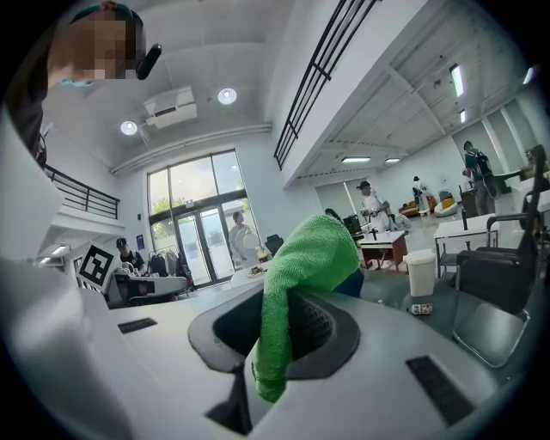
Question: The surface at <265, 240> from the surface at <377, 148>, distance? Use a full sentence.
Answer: Taking depth into account, the surface at <265, 240> and the surface at <377, 148> are 15.0 ft apart.

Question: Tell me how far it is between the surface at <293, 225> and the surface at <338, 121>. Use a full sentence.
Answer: The direct distance between the surface at <293, 225> and the surface at <338, 121> works out to 10.1 ft.

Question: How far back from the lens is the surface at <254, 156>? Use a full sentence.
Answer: The distance from the camera to the surface at <254, 156> is 14.0 ft.

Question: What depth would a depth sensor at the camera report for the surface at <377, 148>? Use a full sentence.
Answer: The estimated depth of the surface at <377, 148> from the camera is 10.3 ft.

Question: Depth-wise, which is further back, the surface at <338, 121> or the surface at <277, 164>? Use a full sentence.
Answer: Given the surface at <338, 121> and the surface at <277, 164>, the farther one from the lens is the surface at <277, 164>.

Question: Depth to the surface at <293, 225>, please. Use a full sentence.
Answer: The z-distance from the camera to the surface at <293, 225> is 13.6 ft.

